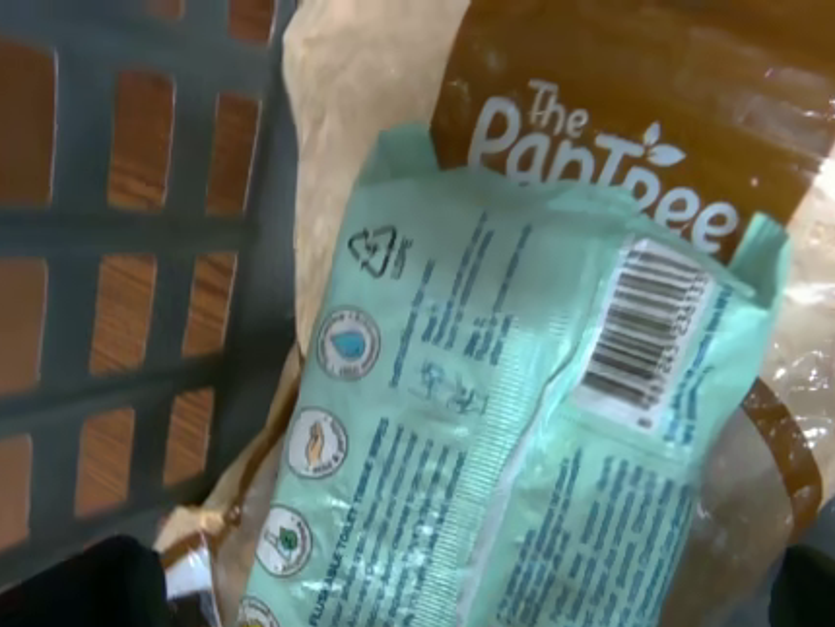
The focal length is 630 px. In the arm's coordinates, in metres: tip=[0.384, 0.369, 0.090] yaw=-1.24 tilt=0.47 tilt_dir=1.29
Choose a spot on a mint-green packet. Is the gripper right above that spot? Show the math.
Mint-green packet: pixel (496, 466)
Spot straight below the gripper: (478, 542)
Error right in the image ≈ 0.002 m
Error up in the image ≈ 0.012 m
Image right, in the arm's axes = (cos(yaw), sin(yaw)) = (cos(-1.24), sin(-1.24)) = (0.325, -0.946)
Image up, in the arm's axes = (-sin(yaw), cos(yaw)) = (0.946, 0.325)
Move = error right · image right + error up · image up = 0.002 · (0.325, -0.946) + 0.012 · (0.946, 0.325) = (0.012, 0.002) m
New position = tip + move = (0.384, 0.369) + (0.012, 0.002) = (0.396, 0.371) m
Distance to move = √(0.012² + 0.002²) = 0.012 m
Lined up (within 0.02 m)? 0.012 < 0.02, so yes
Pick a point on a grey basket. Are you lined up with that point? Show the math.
Grey basket: pixel (30, 247)
Spot straight below the gripper: (478, 542)
Error right in the image ≈ -0.078 m
Error up in the image ≈ 0.047 m
Image right, in the arm's axes = (cos(yaw), sin(yaw)) = (cos(-1.24), sin(-1.24)) = (0.325, -0.946)
Image up, in the arm's axes = (-sin(yaw), cos(yaw)) = (0.946, 0.325)
Move = error right · image right + error up · image up = -0.078 · (0.325, -0.946) + 0.047 · (0.946, 0.325) = (0.019, 0.089) m
New position = tip + move = (0.384, 0.369) + (0.019, 0.089) = (0.403, 0.458) m
Distance to move = √(0.019² + 0.089²) = 0.091 m
Lined up (within 0.02 m)? 0.091 ≥ 0.02, so no
